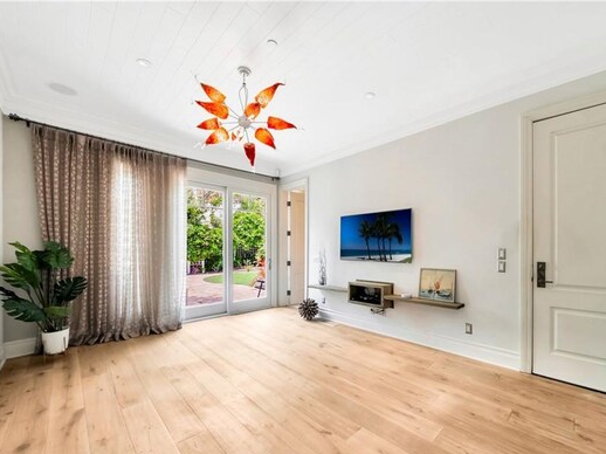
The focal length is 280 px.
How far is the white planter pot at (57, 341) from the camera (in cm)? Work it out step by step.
Edge pixels: (41, 338), (69, 338)
Actual size: about 30.7 cm
Size in the image = 69 - 41 = 28 px
Depth = focal length * actual size / size in the image = 280 * 30.7 / 28 = 307.0 cm
